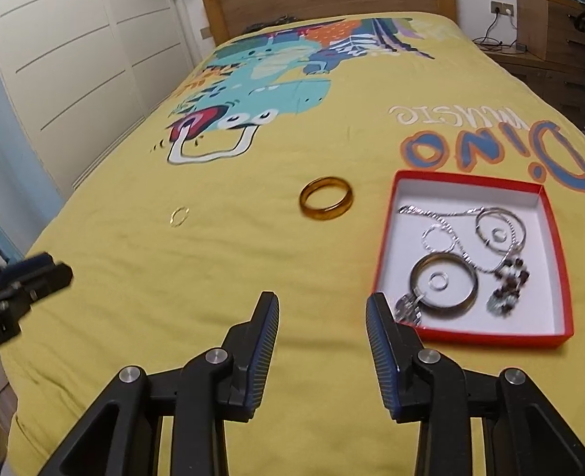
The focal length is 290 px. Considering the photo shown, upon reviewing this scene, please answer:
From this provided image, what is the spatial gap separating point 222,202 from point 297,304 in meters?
0.229

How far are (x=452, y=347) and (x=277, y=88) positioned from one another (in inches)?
32.34

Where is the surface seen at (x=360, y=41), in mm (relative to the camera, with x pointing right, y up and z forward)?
(274, 848, 1046)

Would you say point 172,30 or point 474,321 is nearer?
point 474,321

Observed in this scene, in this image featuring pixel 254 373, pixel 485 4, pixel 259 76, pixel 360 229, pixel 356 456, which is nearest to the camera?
pixel 254 373

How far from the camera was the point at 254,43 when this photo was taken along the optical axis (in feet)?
4.225

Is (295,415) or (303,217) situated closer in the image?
(295,415)

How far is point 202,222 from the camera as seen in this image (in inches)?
17.38

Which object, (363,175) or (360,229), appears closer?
(360,229)

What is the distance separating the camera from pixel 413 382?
0.070 meters

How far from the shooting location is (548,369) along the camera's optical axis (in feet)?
0.562

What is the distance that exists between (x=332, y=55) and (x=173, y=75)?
1228 millimetres

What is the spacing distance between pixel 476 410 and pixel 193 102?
1.072 metres

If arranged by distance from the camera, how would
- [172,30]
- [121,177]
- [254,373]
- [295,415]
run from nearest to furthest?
[254,373] → [295,415] → [121,177] → [172,30]

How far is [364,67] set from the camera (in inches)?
31.00

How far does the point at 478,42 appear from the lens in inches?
47.24

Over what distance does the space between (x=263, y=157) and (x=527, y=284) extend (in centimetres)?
45.3

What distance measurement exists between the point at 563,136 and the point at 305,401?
2.083ft

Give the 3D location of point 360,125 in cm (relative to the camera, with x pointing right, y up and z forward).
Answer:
(12.6, 21.2, 51.7)

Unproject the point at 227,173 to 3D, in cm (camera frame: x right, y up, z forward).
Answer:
(-11.8, 11.5, 51.3)

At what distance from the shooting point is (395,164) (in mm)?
409

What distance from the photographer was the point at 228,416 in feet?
0.219

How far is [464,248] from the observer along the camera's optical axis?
0.293 meters
